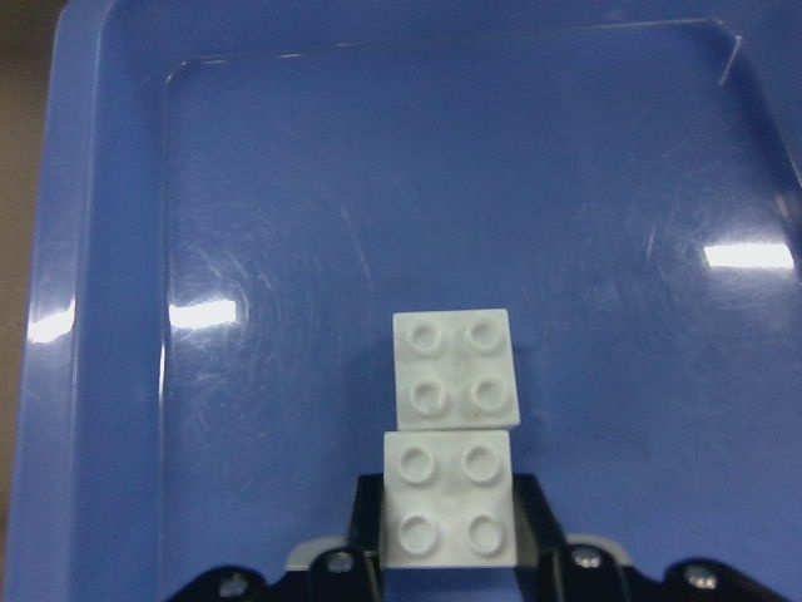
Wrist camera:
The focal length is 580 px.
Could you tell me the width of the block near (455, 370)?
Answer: 3.1 centimetres
